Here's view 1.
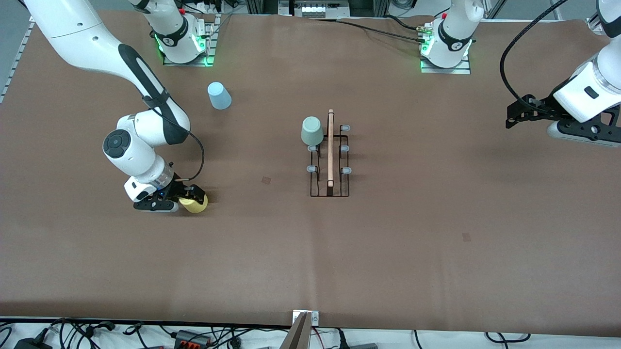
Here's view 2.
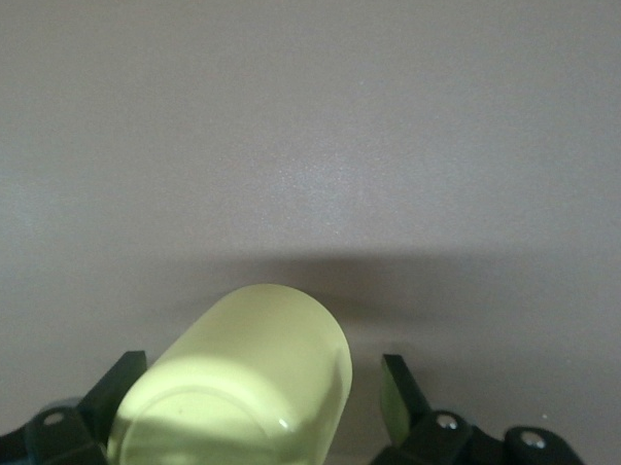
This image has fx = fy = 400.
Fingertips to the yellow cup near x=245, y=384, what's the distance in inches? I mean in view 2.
2.4 inches

